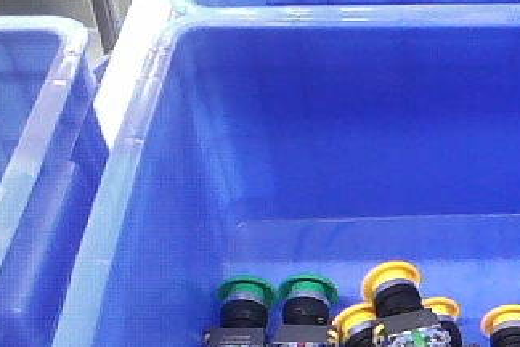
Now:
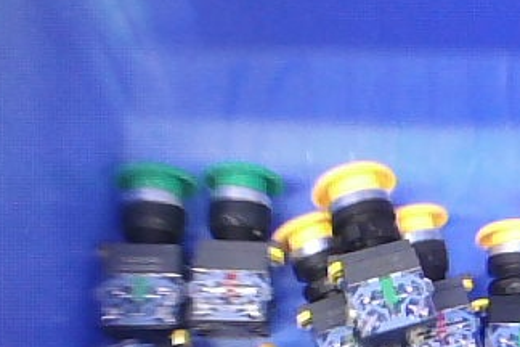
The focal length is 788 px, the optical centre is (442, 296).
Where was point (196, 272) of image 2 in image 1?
[276, 344]
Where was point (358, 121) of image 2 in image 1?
[391, 260]
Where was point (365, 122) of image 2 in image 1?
[396, 261]
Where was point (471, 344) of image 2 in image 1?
out of view
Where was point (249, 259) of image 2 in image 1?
[314, 335]
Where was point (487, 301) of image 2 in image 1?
out of view
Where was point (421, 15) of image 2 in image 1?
[434, 186]
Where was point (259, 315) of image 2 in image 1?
out of view
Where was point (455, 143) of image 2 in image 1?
[462, 271]
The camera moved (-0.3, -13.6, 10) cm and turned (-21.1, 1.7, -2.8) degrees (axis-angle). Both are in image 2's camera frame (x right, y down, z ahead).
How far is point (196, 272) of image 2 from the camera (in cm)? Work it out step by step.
Match in image 1: (276, 344)
Lens distortion: small
With the camera's turn undone = (276, 344) rotated by (21.1, -1.7, 2.8) degrees = (247, 36)
Disparity in y = 36 - 272 = -236 px
Pixels from centre = 36 - 296 = -260 px
Depth = (focal length * move down - pixels from centre * move ahead) / disparity = (788 * (-13.6) - (-260) * 10) / (-236) = (-10716.8 - (-2600)) / (-236) = -8116.8 / (-236) = 34.4 cm
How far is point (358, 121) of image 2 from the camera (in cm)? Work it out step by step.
Match in image 1: (391, 260)
Lens distortion: small
With the camera's turn undone = (391, 260) rotated by (21.1, -1.7, 2.8) degrees = (371, -54)
Disparity in y = -54 - 121 = -175 px
Pixels from centre = -54 - 296 = -350 px
Depth = (focal length * move down - pixels from centre * move ahead) / disparity = (788 * (-13.6) - (-350) * 10) / (-175) = (-10716.8 - (-3500)) / (-175) = -7216.8 / (-175) = 41.2 cm
